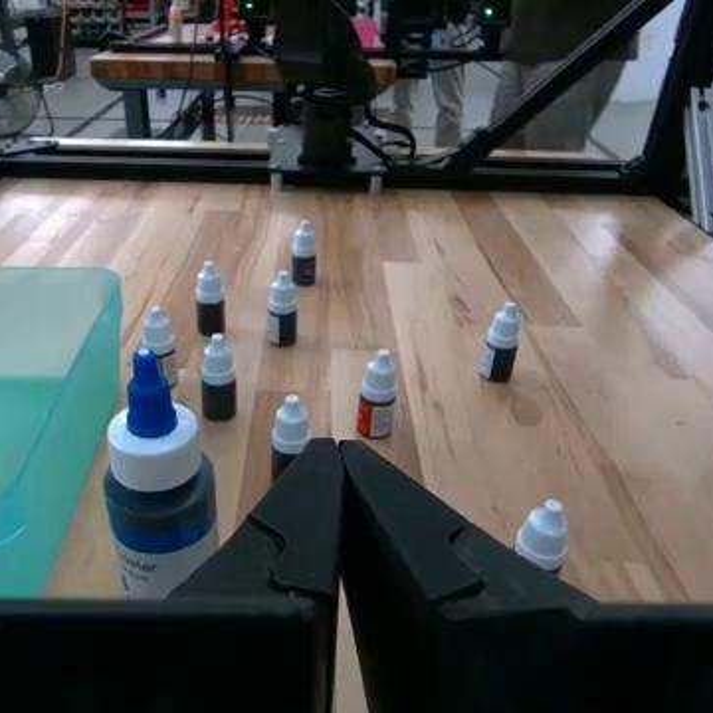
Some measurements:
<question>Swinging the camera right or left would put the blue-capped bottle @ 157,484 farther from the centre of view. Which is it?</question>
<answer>right</answer>
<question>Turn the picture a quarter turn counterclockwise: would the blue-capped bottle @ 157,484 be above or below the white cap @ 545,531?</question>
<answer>below</answer>
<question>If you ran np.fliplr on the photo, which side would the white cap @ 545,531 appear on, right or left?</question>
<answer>left</answer>
